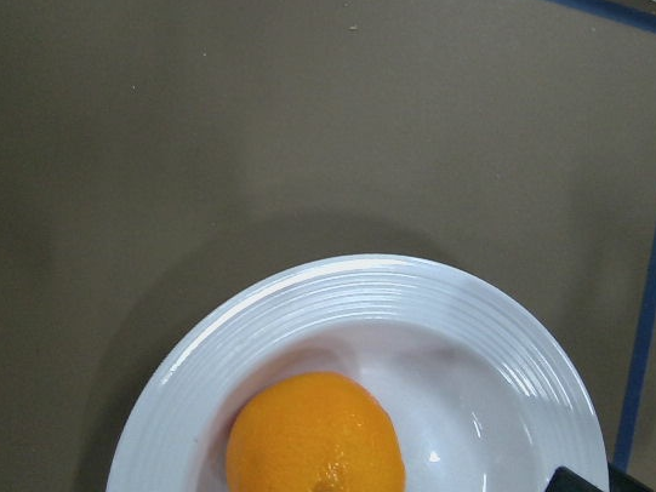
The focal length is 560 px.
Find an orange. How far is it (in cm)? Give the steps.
Position in the image: (313, 434)
Edges: (230, 432), (394, 432)
Apparent size = 394 − 230 = 164 px
True size ≈ 6.9 cm
Depth = focal length × true size ÷ apparent size = 560 × 6.9 ÷ 164 = 23.6 cm
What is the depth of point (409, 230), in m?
0.285
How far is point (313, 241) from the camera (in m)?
0.276
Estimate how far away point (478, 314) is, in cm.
25.6
